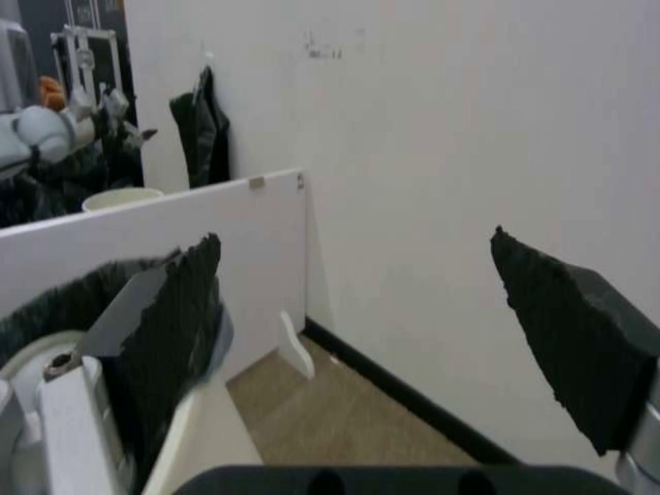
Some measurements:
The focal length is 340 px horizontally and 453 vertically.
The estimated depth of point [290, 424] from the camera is 33 in.
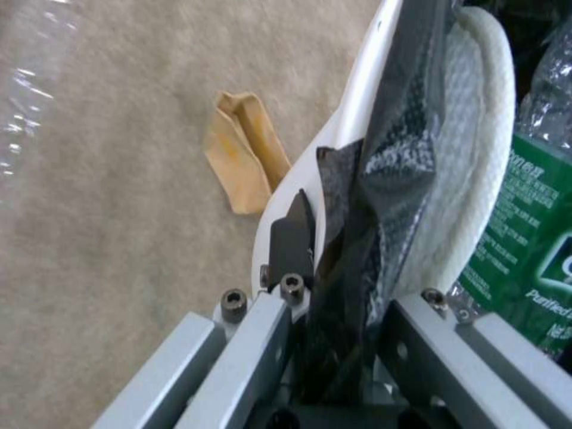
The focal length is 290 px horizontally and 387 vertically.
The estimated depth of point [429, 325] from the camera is 3 in.
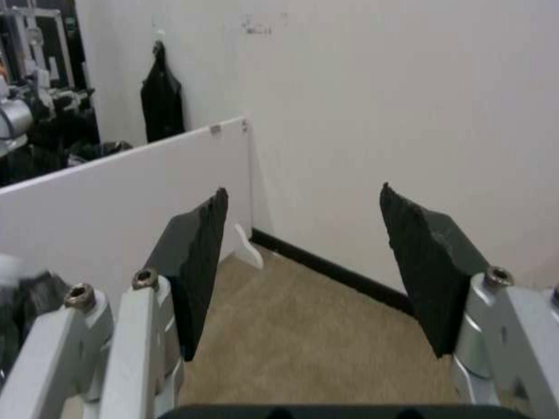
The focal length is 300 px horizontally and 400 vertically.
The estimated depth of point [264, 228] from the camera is 51 in.
